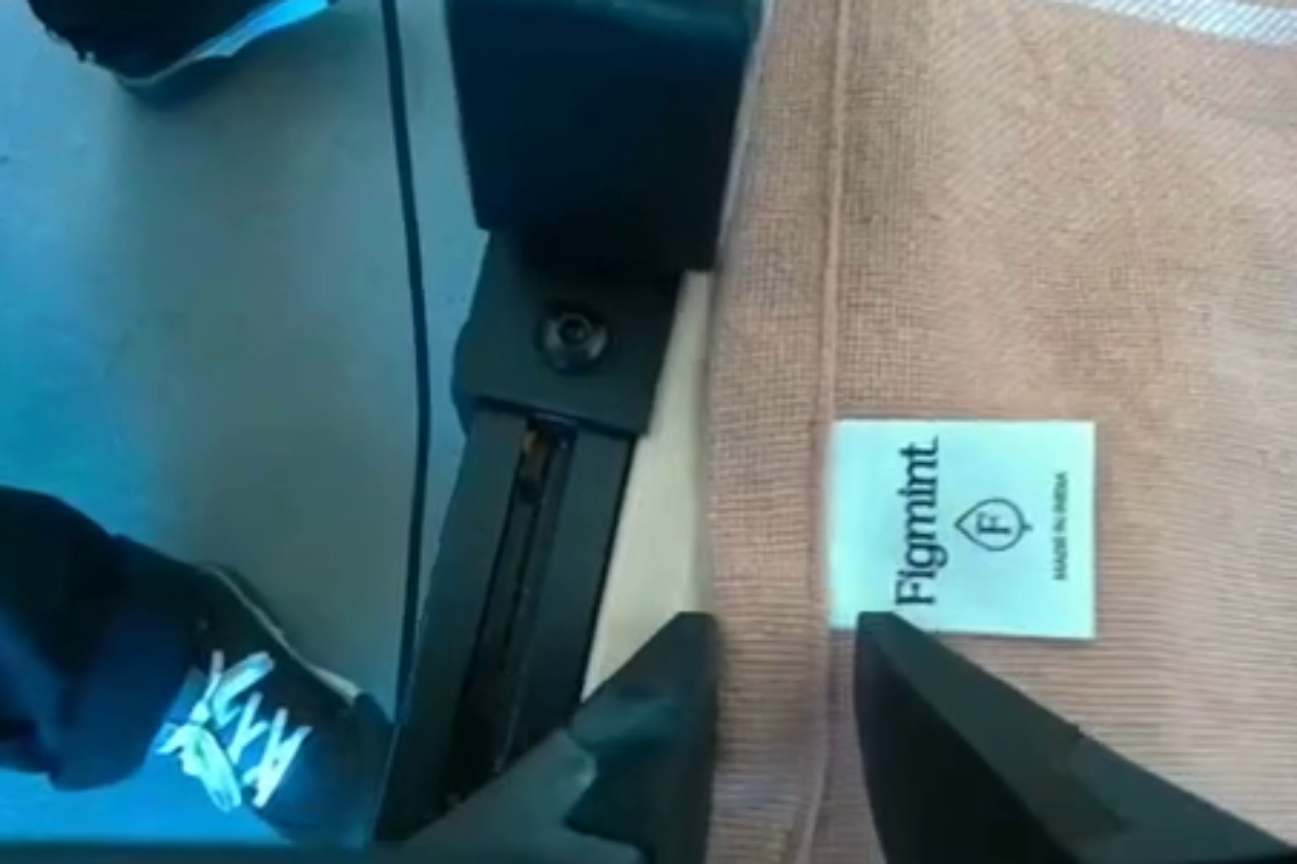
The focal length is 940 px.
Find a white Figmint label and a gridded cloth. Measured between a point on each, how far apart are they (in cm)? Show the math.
White Figmint label: pixel (956, 495), depth ~ 12.0 cm
Gridded cloth: pixel (1218, 222), depth ~ 13.6 cm
Gap in the image plane ~ 5.9 cm
Depth gap = 13.6 - 12.0 = 1.6 cm
Total distance = sqrt(gap in the image plane**2 + depth gap**2) = sqrt(5.9**2 + 1.6**2) = 6.1 cm
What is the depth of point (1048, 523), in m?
0.120
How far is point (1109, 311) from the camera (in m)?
0.131
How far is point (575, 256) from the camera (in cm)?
10.0
